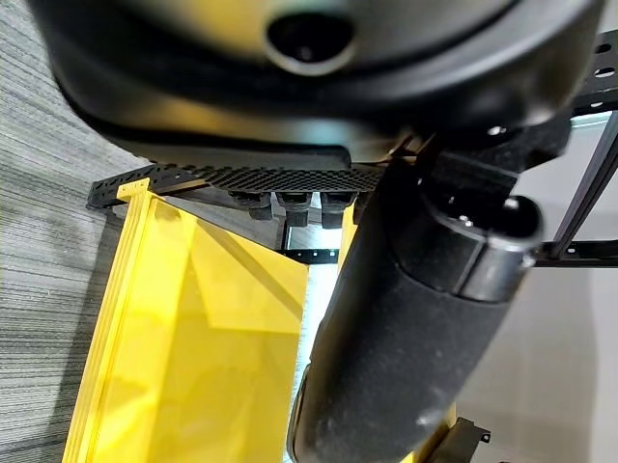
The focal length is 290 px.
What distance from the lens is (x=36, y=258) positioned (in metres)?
0.476

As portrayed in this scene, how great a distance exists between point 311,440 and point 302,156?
78 millimetres

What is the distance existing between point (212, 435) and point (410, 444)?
582mm

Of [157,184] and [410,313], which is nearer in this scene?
[410,313]

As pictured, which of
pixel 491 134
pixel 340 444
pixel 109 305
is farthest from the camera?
pixel 109 305

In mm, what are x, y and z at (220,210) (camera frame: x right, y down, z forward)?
(-243, -75, 693)

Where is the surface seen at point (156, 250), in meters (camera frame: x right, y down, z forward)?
(-0.267, 0.013, 0.472)

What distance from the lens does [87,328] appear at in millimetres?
530

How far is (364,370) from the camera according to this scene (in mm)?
73

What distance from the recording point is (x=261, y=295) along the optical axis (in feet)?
2.033

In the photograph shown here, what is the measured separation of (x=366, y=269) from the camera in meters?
0.068

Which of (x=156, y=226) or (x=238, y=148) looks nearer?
(x=238, y=148)

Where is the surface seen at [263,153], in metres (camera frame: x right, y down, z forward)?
(-0.013, -0.019, 0.064)

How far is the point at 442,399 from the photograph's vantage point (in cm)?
7.3

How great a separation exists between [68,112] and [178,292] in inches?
14.65

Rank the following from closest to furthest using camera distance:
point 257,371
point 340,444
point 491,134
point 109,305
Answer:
point 491,134 < point 340,444 < point 109,305 < point 257,371

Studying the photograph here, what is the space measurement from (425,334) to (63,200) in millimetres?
649

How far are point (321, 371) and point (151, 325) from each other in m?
0.475

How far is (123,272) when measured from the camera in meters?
0.436

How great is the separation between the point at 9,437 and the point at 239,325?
15.17 inches

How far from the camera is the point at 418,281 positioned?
61mm

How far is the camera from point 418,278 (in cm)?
6.1

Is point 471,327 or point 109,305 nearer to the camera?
point 471,327
